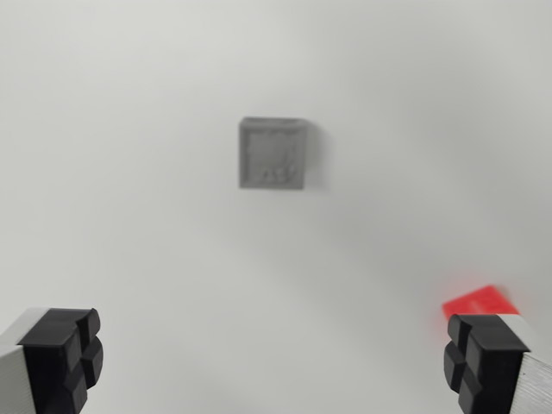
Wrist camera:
### The point at (21,116) is less than 8 inches from camera, true? True or false?
false

### How much distance separates the camera from the point at (210,73), in inches?
15.4

### What distance separates the point at (395,191) from the camera, in inches?
16.5

### camera to the point at (467,123) distance pls
Answer in inches.
15.8

